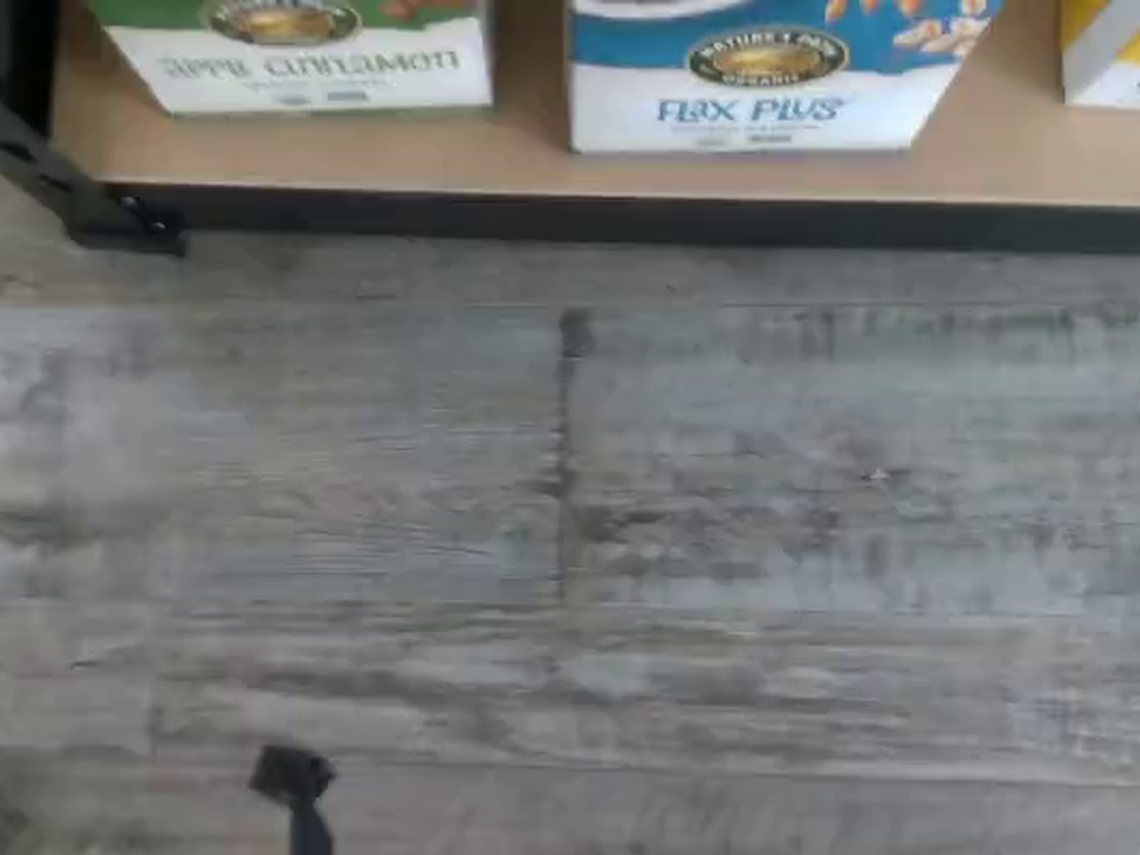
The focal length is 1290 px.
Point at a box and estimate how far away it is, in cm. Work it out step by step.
Position in the image: (211, 54)
Edges: (125, 56), (489, 56)
Size in the image = 489 - 125 = 364 px
Real size ≈ 12.5 cm
Distance from the camera = focal length * real size / size in the image = 1290 * 12.5 / 364 = 44.3 cm
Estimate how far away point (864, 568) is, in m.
0.560
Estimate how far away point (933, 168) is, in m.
0.492
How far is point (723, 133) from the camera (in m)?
0.465
